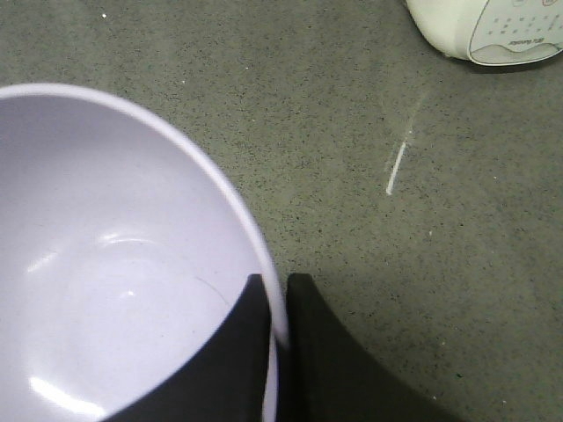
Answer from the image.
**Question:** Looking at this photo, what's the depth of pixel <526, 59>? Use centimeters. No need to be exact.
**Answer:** 56 centimeters

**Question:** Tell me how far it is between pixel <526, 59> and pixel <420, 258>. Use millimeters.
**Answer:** 315 millimeters

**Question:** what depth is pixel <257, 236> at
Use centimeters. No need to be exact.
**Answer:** 12 centimeters

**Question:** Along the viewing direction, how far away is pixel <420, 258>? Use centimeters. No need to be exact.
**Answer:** 43 centimeters

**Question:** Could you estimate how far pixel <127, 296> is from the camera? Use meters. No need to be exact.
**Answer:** 0.16 meters

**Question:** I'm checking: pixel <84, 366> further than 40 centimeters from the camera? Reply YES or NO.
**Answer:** NO

